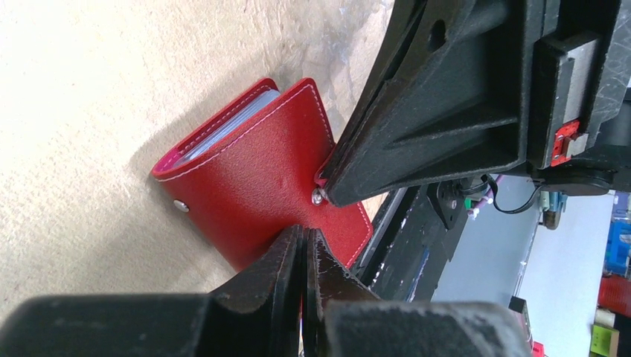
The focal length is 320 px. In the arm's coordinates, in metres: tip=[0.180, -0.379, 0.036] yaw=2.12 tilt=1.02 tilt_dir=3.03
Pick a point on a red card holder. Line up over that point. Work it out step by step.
Red card holder: at (244, 186)
Where the gripper would land: (264, 221)
Error right in the image ≈ -0.029 m
Error up in the image ≈ 0.024 m
Image right, in the arm's axes = (cos(yaw), sin(yaw)) = (cos(2.12), sin(2.12)) = (-0.522, 0.853)
Image up, in the arm's axes = (-sin(yaw), cos(yaw)) = (-0.853, -0.522)
Move = error right × image right + error up × image up = -0.029 × (-0.522, 0.853) + 0.024 × (-0.853, -0.522) = (-0.005, -0.037) m
Goal = tip + move = (0.180, -0.379) + (-0.005, -0.037) = (0.175, -0.416) m
Distance to move = √((-0.005)² + (-0.037)²) = 0.037 m
Lined up before moving (within 0.02 m)? 0.037 ≥ 0.02, so no
